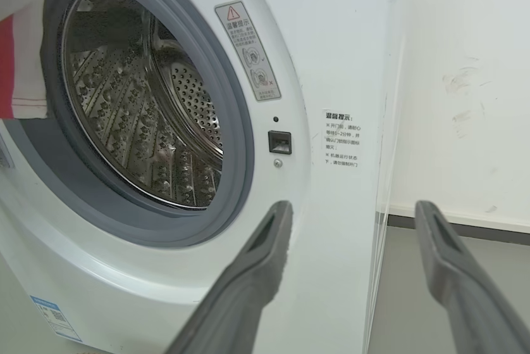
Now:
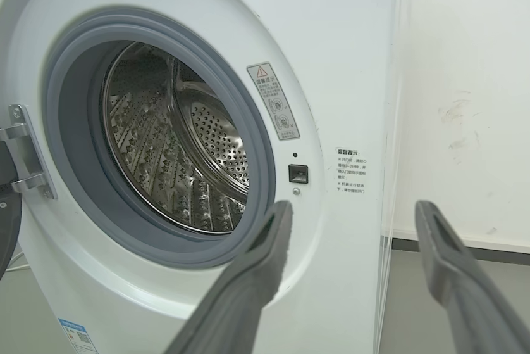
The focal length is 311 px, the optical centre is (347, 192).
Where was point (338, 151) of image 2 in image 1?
[326, 115]
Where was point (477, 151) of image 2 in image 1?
[481, 124]
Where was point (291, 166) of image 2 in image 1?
[271, 133]
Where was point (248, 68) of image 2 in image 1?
[216, 8]
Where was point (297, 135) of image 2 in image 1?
[278, 94]
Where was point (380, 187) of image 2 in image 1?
[376, 159]
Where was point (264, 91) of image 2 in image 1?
[236, 38]
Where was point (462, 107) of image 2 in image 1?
[467, 75]
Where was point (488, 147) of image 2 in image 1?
[494, 120]
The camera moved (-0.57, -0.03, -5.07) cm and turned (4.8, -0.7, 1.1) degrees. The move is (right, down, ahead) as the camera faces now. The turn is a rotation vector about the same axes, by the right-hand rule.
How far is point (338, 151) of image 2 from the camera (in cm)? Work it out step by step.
In image 1: (326, 115)
Lens distortion: small
Corrected for the turn = (326, 115) rotated by (-4.8, 0.7, -1.1) degrees = (329, 143)
Disparity in x = 329 - 338 = -9 px, too small to triangulate
Depth ≈ 31.4 cm
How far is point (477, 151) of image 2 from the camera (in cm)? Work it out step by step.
In image 1: (481, 124)
Lens distortion: small
Corrected for the turn = (481, 124) rotated by (-4.8, 0.7, -1.1) degrees = (482, 148)
Disparity in x = 482 - 477 = 5 px, too small to triangulate
Depth ≈ 86.4 cm
